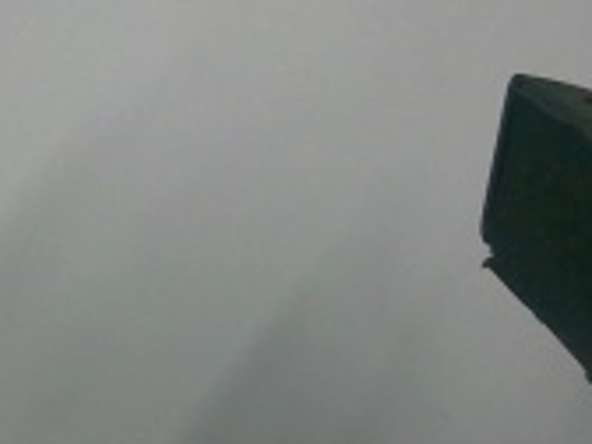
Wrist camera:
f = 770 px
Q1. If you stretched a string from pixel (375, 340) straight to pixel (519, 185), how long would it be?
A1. 2.5 inches

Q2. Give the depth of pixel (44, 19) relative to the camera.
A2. 7.6 inches

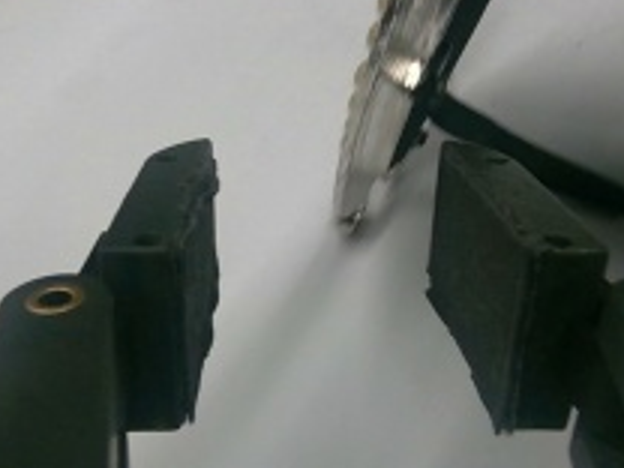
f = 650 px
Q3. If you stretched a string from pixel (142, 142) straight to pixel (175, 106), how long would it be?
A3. 0.8 inches

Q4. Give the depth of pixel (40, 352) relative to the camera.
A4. 2.7 inches

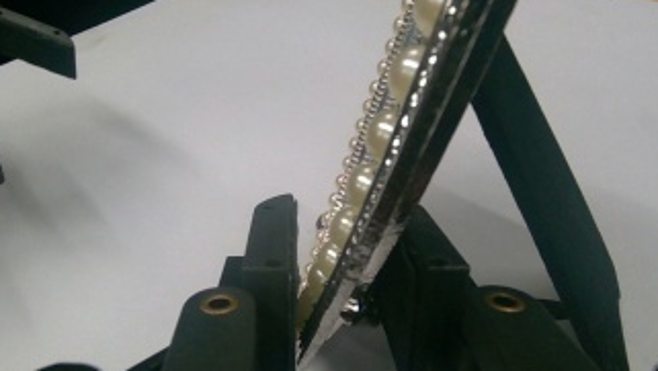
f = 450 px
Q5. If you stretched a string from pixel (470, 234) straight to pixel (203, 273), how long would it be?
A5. 4.7 inches

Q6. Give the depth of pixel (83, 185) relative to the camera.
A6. 10.1 inches

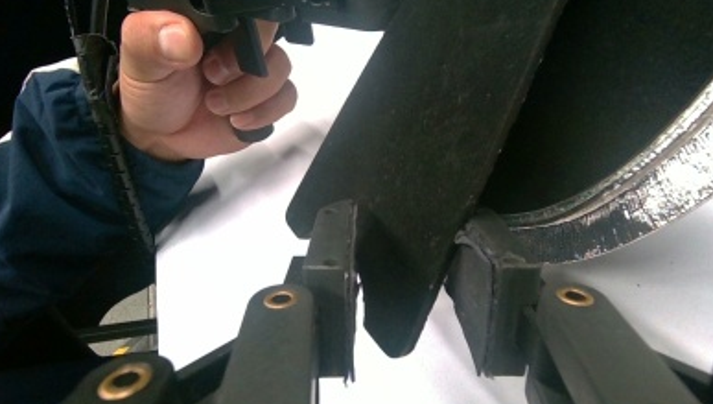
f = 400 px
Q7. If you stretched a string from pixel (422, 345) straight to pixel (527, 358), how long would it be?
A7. 2.7 inches

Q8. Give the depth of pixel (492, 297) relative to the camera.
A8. 2.8 inches

